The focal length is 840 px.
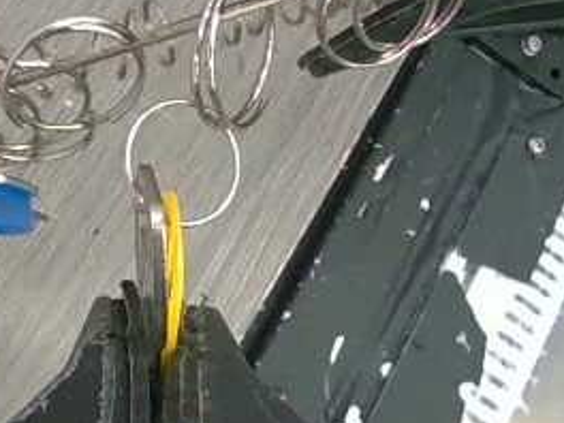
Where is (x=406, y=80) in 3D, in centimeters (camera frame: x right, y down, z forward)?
(6.4, -6.9, 44.9)

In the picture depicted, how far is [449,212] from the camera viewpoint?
0.441 metres

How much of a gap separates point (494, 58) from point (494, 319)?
139mm

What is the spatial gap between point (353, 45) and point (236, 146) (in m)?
0.231

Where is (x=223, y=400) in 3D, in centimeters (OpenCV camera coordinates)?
(-0.7, 2.2, 9.6)

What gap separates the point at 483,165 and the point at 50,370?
245mm

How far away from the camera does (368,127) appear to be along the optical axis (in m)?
0.442

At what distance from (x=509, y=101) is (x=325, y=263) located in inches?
5.51

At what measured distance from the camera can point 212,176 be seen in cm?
40.0

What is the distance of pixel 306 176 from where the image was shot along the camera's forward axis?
417 millimetres

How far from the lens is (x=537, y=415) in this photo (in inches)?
17.21

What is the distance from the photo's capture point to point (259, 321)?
0.399 metres

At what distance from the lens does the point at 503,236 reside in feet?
1.469

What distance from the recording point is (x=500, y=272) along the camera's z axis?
444mm

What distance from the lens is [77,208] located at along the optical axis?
0.374 m

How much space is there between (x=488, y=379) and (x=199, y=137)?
0.611 ft

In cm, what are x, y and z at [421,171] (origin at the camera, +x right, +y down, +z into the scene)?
(7.0, -2.0, 44.0)
